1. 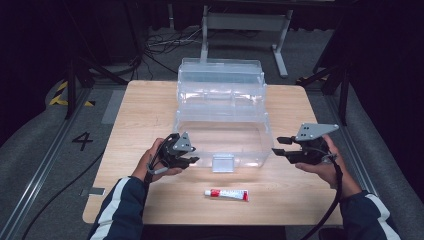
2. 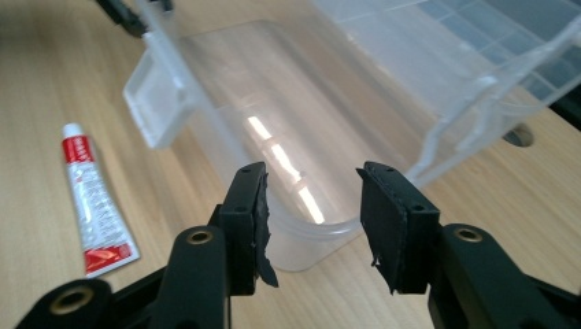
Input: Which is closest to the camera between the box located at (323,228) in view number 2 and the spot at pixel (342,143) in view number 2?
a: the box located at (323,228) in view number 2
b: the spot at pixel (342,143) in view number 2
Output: a: the box located at (323,228) in view number 2
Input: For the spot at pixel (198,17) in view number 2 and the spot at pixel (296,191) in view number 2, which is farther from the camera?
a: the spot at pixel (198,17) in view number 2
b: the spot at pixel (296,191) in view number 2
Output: a: the spot at pixel (198,17) in view number 2
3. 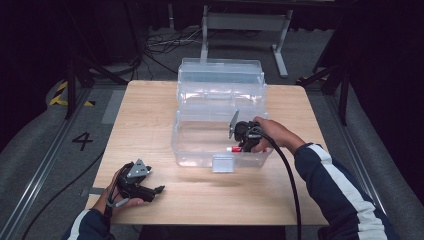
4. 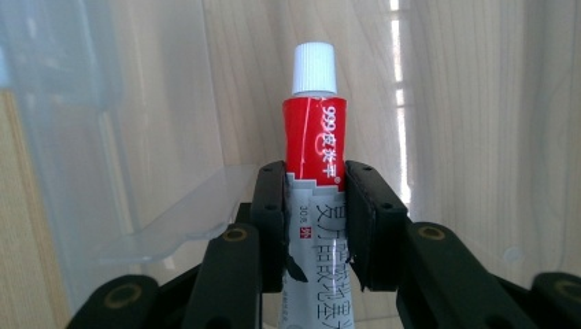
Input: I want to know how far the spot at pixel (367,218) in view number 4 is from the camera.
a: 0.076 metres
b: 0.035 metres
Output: a: 0.076 metres
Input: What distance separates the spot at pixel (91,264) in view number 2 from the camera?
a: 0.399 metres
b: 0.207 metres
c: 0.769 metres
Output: b: 0.207 metres
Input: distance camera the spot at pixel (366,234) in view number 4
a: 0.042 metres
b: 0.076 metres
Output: b: 0.076 metres
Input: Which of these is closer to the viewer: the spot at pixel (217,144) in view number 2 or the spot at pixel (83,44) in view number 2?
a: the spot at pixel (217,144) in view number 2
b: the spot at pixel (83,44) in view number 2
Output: a: the spot at pixel (217,144) in view number 2
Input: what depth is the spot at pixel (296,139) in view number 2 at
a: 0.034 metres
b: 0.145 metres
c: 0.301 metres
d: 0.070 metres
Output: c: 0.301 metres
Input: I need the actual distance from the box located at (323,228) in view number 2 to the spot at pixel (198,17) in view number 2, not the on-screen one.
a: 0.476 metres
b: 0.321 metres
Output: b: 0.321 metres
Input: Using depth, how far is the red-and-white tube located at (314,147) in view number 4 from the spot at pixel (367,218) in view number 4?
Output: 0.027 metres.
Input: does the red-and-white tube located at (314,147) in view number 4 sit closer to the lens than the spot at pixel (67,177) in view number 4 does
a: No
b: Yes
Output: b: Yes
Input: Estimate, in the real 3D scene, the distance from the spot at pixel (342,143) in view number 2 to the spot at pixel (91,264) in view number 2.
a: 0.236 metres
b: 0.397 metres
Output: a: 0.236 metres
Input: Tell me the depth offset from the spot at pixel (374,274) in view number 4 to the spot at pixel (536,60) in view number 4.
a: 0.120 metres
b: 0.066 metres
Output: b: 0.066 metres
